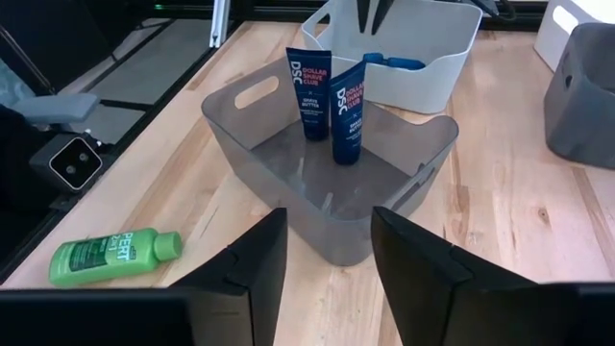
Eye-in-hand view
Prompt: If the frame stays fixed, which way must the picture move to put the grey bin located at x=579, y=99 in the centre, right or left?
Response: Left

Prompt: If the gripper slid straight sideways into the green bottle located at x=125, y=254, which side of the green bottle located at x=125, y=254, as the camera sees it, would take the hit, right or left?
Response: Right

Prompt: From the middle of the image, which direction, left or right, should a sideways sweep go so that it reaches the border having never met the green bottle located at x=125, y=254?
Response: Right

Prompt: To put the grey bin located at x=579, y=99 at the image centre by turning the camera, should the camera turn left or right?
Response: Right

